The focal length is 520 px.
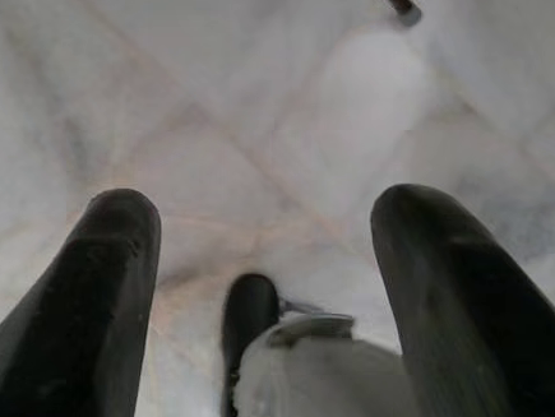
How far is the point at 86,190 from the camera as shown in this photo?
625mm

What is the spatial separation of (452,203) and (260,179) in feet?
1.813

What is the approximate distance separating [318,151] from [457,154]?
179 millimetres

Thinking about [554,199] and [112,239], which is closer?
[112,239]

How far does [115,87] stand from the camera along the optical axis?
2.082 feet

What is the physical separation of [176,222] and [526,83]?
486mm

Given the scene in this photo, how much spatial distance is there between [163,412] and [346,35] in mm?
523

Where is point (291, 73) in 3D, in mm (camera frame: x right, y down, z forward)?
(17, -173, 663)

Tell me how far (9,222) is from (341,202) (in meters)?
0.413

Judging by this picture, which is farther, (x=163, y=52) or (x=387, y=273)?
(x=163, y=52)

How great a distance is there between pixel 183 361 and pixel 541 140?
1.750 feet

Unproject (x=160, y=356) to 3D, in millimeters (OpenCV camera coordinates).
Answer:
(-143, 180, 623)

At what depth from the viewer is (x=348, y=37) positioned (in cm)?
67.3

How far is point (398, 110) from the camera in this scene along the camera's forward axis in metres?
0.677

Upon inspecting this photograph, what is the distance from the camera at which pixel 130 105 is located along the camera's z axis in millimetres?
636

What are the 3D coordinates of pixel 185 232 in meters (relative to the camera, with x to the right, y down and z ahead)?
(-0.115, 0.031, 0.640)

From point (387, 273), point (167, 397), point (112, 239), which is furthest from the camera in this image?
point (167, 397)

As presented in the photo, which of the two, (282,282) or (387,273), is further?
(282,282)

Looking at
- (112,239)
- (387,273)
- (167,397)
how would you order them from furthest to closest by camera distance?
(167,397), (387,273), (112,239)

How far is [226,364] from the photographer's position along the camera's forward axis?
2.072ft

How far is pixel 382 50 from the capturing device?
0.677 meters

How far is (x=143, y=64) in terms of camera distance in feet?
2.099

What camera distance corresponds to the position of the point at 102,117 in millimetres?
631
